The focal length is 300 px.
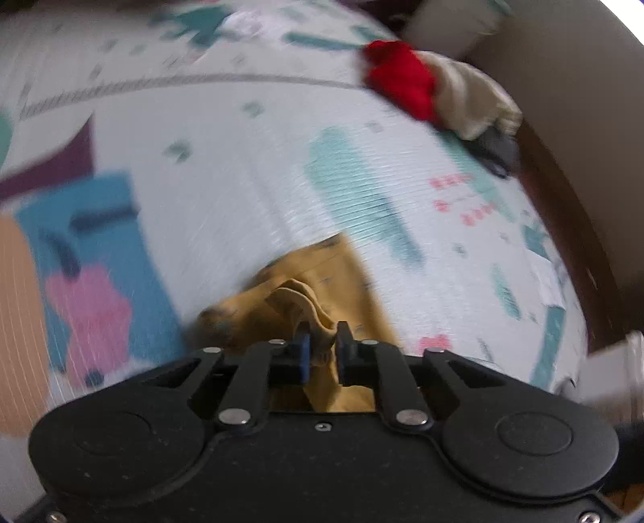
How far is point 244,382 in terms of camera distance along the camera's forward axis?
7.5 centimetres

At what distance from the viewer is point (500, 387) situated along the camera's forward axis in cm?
6.5

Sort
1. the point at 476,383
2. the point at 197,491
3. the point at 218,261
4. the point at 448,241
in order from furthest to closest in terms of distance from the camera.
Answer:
the point at 448,241 → the point at 218,261 → the point at 476,383 → the point at 197,491

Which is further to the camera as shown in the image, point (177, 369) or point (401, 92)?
point (401, 92)

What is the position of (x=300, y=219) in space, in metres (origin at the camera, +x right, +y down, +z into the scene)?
(-0.021, -0.037, 0.269)

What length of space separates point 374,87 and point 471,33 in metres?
0.89

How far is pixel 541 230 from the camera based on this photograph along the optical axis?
65.8cm

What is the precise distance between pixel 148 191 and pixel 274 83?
24.2cm

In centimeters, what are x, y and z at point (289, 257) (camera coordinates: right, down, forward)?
(-2.5, -0.2, 22.0)

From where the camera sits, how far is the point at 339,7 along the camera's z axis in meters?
0.74

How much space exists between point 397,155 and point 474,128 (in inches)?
10.43

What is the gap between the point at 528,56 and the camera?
3.063 ft

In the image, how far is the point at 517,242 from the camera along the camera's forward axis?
0.51m

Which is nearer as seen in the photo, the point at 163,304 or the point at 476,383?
the point at 476,383

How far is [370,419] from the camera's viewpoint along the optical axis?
60 millimetres

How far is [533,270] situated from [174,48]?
2.441 feet

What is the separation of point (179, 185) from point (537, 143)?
1.53m

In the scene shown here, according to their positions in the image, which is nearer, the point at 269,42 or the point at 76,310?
the point at 76,310

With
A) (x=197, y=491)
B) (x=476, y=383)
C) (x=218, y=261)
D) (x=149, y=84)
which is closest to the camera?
(x=197, y=491)

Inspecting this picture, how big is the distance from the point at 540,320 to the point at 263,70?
62.5cm

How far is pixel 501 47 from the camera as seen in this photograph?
101.5 centimetres

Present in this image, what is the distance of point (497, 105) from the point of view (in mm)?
493

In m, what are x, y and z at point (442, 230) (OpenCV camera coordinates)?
(0.159, -0.041, 0.378)
